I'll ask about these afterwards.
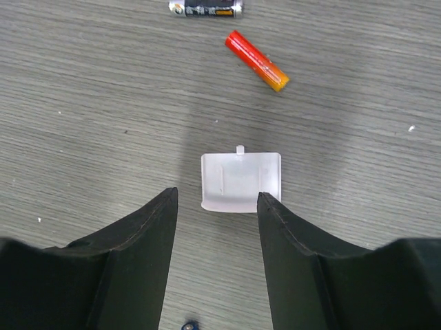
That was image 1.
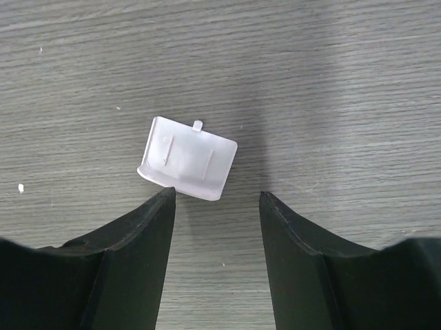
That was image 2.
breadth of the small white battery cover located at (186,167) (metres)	0.049
